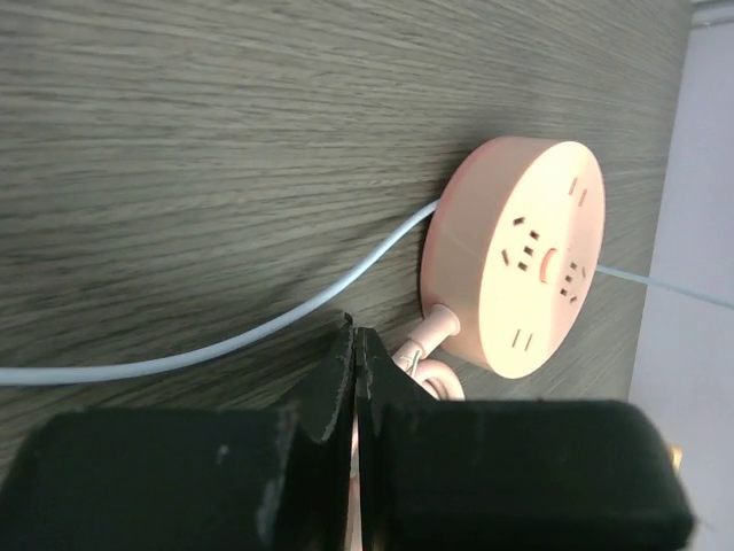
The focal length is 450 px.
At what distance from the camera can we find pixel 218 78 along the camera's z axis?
0.344ft

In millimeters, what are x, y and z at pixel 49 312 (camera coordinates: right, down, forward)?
(-63, 7, 89)

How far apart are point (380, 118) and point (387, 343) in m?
0.080

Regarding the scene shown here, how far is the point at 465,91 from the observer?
17.6 centimetres

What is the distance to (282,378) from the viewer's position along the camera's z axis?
13.5 centimetres

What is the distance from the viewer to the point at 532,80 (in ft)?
0.702

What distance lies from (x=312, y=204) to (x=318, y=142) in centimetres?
1.8

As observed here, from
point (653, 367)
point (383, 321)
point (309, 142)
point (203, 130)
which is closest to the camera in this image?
point (203, 130)

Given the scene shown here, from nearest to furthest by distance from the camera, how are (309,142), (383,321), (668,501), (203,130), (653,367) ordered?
(668,501) < (203,130) < (309,142) < (383,321) < (653,367)

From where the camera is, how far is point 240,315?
121 mm

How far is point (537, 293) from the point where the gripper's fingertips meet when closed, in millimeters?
78

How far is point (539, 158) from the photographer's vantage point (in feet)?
0.510

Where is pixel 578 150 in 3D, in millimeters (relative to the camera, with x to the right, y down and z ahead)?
(80, -48, 171)

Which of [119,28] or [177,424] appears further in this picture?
[119,28]

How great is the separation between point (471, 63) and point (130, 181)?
138mm

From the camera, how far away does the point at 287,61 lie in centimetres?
11.7

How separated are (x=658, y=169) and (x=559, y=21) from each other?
0.270 metres

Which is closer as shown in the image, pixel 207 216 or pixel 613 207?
pixel 207 216

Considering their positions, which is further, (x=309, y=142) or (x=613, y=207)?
(x=613, y=207)

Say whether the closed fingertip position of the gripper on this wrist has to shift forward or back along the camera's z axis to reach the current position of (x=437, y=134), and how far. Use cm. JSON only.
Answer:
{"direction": "forward", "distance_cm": 1.9}

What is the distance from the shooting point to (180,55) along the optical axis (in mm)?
98

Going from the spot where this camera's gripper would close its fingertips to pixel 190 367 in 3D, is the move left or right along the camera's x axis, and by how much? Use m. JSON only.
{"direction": "left", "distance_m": 0.041}

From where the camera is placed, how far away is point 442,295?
167 mm

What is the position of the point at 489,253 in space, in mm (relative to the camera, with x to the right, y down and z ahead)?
(40, -8, 151)

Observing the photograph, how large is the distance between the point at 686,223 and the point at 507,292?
1.443 feet

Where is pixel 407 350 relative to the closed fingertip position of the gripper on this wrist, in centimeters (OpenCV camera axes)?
(1.7, 0.7, 0.9)

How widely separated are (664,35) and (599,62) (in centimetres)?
14.8
